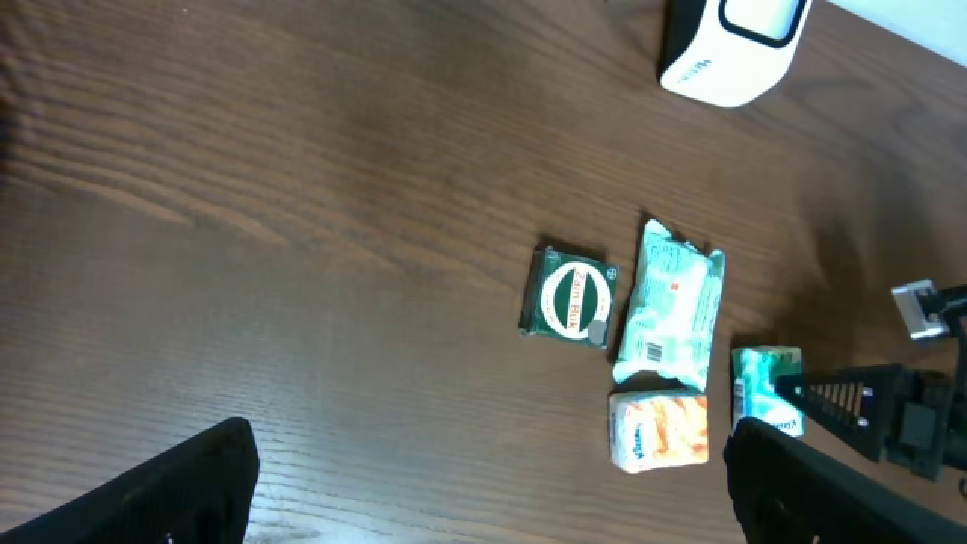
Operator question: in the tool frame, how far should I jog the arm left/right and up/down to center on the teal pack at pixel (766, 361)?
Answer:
right: 231 millimeters; down: 172 millimeters
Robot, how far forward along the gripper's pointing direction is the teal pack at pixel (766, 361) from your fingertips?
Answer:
~261 millimeters
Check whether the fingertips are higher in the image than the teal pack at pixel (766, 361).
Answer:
no
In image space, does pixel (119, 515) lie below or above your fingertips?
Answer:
below
